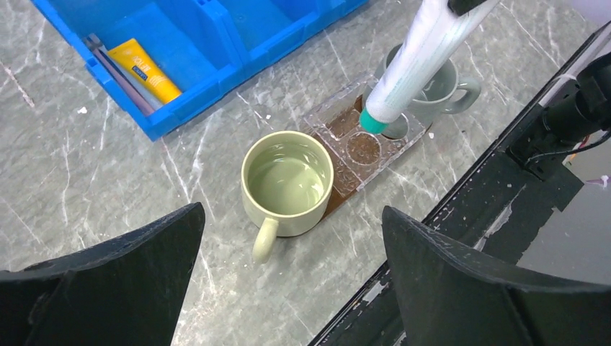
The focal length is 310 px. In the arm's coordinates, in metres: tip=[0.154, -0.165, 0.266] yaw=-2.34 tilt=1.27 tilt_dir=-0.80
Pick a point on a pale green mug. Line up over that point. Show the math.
Pale green mug: pixel (287, 165)
Where the gripper would land: (279, 264)
Offset right in the picture ≈ 0.004 m
Offset up in the picture ≈ 0.111 m
Picture right, in the arm's axes = (cos(yaw), sin(yaw)) = (cos(-2.34), sin(-2.34)) = (-0.696, -0.718)
Picture up, in the arm's axes = (-sin(yaw), cos(yaw)) = (0.718, -0.696)
Move = offset right × picture right + offset up × picture up = 0.004 × (-0.696, -0.718) + 0.111 × (0.718, -0.696) = (0.077, -0.080) m
New position = tip + move = (0.154, -0.165) + (0.077, -0.080) = (0.231, -0.245) m
Distance to move = √(0.077² + (-0.080)²) = 0.111 m
Lined up already (within 0.02 m)? 0.111 ≥ 0.02, so no
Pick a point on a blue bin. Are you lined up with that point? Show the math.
Blue bin: pixel (212, 40)
Where the gripper would land: (279, 264)
Offset right in the picture ≈ -0.100 m
Offset up in the picture ≈ 0.272 m
Picture right, in the arm's axes = (cos(yaw), sin(yaw)) = (cos(-2.34), sin(-2.34)) = (-0.696, -0.718)
Picture up, in the arm's axes = (-sin(yaw), cos(yaw)) = (0.718, -0.696)
Move = offset right × picture right + offset up × picture up = -0.100 × (-0.696, -0.718) + 0.272 × (0.718, -0.696) = (0.265, -0.118) m
New position = tip + move = (0.154, -0.165) + (0.265, -0.118) = (0.419, -0.283) m
Distance to move = √(0.265² + (-0.118)²) = 0.290 m
Lined up (within 0.02 m)? 0.290 ≥ 0.02, so no
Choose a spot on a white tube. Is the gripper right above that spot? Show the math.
White tube: pixel (439, 30)
Where the gripper would land: (279, 264)
Offset right in the picture ≈ 0.090 m
Offset up in the picture ≈ 0.117 m
Picture right, in the arm's axes = (cos(yaw), sin(yaw)) = (cos(-2.34), sin(-2.34)) = (-0.696, -0.718)
Picture up, in the arm's axes = (-sin(yaw), cos(yaw)) = (0.718, -0.696)
Move = offset right × picture right + offset up × picture up = 0.090 × (-0.696, -0.718) + 0.117 × (0.718, -0.696) = (0.021, -0.146) m
New position = tip + move = (0.154, -0.165) + (0.021, -0.146) = (0.175, -0.311) m
Distance to move = √(0.021² + (-0.146)²) = 0.148 m
Lined up (within 0.02 m)? 0.148 ≥ 0.02, so no
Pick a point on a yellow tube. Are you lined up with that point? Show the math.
Yellow tube: pixel (128, 53)
Where the gripper would land: (279, 264)
Offset right in the picture ≈ -0.231 m
Offset up in the picture ≈ 0.286 m
Picture right, in the arm's axes = (cos(yaw), sin(yaw)) = (cos(-2.34), sin(-2.34)) = (-0.696, -0.718)
Picture up, in the arm's axes = (-sin(yaw), cos(yaw)) = (0.718, -0.696)
Move = offset right × picture right + offset up × picture up = -0.231 × (-0.696, -0.718) + 0.286 × (0.718, -0.696) = (0.366, -0.033) m
New position = tip + move = (0.154, -0.165) + (0.366, -0.033) = (0.520, -0.198) m
Distance to move = √(0.366² + (-0.033)²) = 0.367 m
Lined up (within 0.02 m)? 0.367 ≥ 0.02, so no
